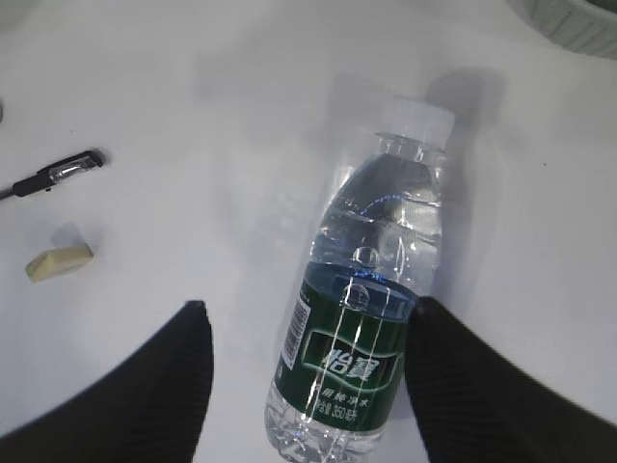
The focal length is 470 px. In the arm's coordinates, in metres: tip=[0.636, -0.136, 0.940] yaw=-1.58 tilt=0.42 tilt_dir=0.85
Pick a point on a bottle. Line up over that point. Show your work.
Bottle: at (371, 309)
Going straight down, the gripper lands at: (367, 239)
Offset right in the image: about 0.003 m
Offset up in the image: about -0.029 m
Image right, in the arm's axes = (cos(yaw), sin(yaw)) = (cos(-1.58), sin(-1.58)) = (-0.009, -1.000)
Image up, in the arm's axes = (-sin(yaw), cos(yaw)) = (1.000, -0.009)
Move = offset right * image right + offset up * image up = 0.003 * (-0.009, -1.000) + (-0.029) * (1.000, -0.009) = (-0.029, -0.003) m
New position = tip + move = (0.636, -0.136) + (-0.029, -0.003) = (0.607, -0.139) m
Length of the move = sqrt((-0.029)^2 + (-0.003)^2) = 0.029 m
Already lined up (within 0.02 m)? 0.029 >= 0.02, so no
